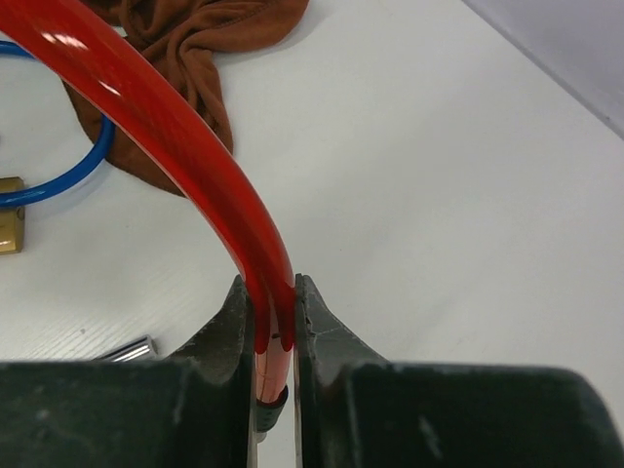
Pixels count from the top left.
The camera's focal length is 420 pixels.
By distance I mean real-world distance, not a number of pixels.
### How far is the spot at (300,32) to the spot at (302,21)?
Around 1.6 cm.

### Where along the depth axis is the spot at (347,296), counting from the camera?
Around 36.7 cm.

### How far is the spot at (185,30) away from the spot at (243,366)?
Around 40.7 cm.

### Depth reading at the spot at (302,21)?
Around 46.9 cm.

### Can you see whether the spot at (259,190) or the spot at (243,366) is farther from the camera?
The spot at (259,190).

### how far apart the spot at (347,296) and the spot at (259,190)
Around 12.5 cm.

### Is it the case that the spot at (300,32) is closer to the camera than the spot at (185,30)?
No.

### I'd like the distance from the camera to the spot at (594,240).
Around 43.4 cm.

